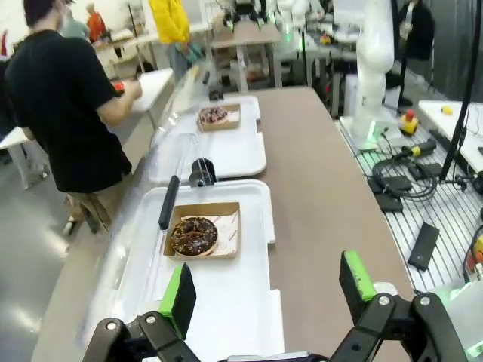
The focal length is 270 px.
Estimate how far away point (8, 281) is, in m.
1.342
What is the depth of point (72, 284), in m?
1.393
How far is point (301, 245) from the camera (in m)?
0.530
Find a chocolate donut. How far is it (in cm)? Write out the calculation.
Location: (195, 235)
Edge pixels: (171, 236), (216, 236)
Size in the image = 216 - 171 = 45 px
Physical size ~ 9.0 cm
Depth = focal length * physical size / size in the image = 270 * 9.0 / 45 = 54.0 cm
